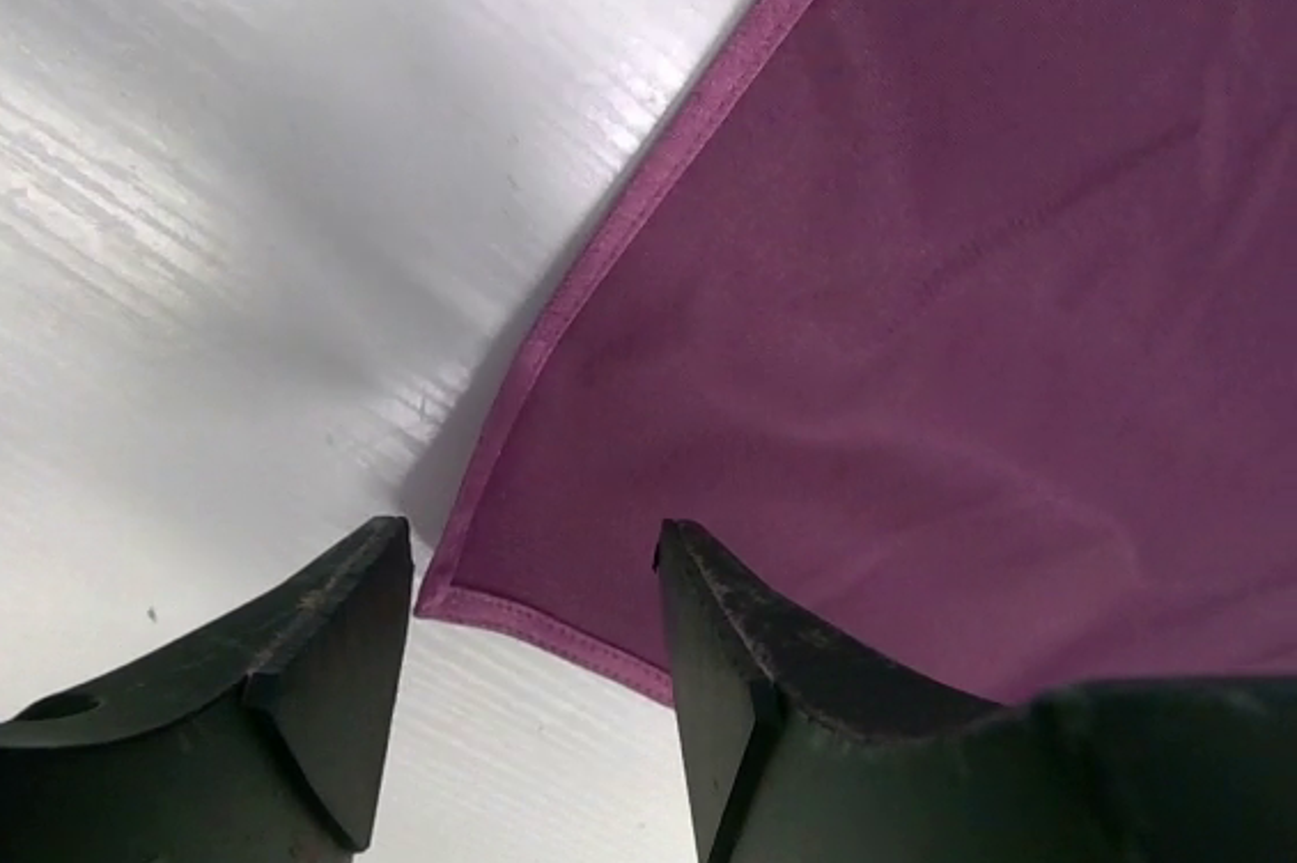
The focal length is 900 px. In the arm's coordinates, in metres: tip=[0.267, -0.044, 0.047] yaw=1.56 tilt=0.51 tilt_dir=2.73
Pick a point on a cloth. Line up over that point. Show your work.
Cloth: pixel (926, 317)
Going straight down, the gripper lands at: (499, 444)
Gap right in the image ≈ 0.093 m
Gap up in the image ≈ 0.021 m
Image right, in the arm's axes = (cos(yaw), sin(yaw)) = (cos(1.56), sin(1.56)) = (0.011, 1.000)
Image up, in the arm's axes = (-sin(yaw), cos(yaw)) = (-1.000, 0.011)
Move = gap right × image right + gap up × image up = 0.093 × (0.011, 1.000) + 0.021 × (-1.000, 0.011) = (-0.020, 0.093) m
Goal = tip + move = (0.267, -0.044) + (-0.020, 0.093) = (0.247, 0.049) m
Length of the move = √((-0.020)² + 0.093²) = 0.095 m
Lined up before the move (within 0.02 m)? 0.095 ≥ 0.02, so no
